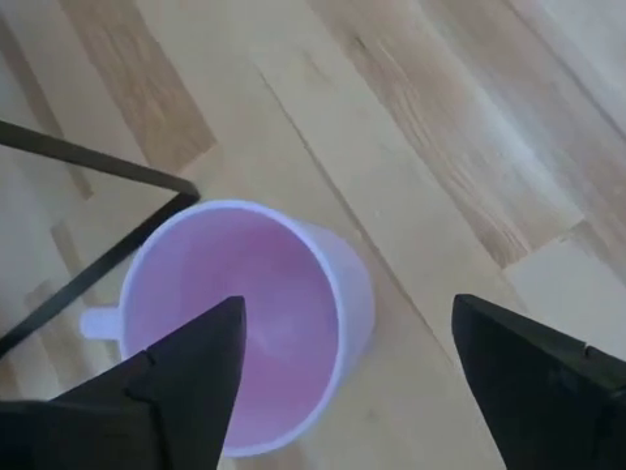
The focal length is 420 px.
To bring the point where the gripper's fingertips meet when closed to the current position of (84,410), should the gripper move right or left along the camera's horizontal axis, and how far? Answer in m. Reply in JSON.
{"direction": "left", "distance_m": 0.034}

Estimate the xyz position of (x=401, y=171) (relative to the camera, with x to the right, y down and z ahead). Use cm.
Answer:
(4.5, -3.3, 21.9)

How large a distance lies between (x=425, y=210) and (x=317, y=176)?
0.198 ft

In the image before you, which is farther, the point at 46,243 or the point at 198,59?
the point at 46,243

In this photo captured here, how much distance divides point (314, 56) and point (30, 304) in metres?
0.247

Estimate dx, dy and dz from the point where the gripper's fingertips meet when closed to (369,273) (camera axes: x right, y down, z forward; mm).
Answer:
(20, 1, 111)

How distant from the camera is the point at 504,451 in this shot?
0.277 ft

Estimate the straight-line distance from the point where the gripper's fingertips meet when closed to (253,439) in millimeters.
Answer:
65

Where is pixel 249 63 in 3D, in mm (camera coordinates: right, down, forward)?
(-37, -100, 247)

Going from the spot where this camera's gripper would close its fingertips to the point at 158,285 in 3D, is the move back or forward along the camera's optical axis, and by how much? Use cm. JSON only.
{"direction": "forward", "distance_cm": 5.7}

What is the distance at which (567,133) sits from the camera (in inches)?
7.78

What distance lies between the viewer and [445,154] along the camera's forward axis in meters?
0.213

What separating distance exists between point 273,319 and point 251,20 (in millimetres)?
174

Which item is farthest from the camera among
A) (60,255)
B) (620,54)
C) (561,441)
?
(60,255)

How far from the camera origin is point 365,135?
0.225 m

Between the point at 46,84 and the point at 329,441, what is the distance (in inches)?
11.71

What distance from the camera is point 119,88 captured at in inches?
10.75

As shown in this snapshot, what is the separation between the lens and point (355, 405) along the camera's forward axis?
0.715 feet

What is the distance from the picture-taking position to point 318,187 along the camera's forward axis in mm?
231

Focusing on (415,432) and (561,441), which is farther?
(415,432)

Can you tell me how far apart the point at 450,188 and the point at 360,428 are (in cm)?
13.0

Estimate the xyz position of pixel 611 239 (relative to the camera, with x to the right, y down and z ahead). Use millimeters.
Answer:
(134, 2, 190)

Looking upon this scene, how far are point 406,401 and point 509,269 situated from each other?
0.082 metres

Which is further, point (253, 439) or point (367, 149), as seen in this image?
point (367, 149)

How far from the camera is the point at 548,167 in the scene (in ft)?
0.654

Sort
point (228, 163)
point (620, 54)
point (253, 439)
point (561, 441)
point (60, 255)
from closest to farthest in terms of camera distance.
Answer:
point (561, 441) → point (253, 439) → point (620, 54) → point (228, 163) → point (60, 255)

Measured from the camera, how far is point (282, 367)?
0.221 metres
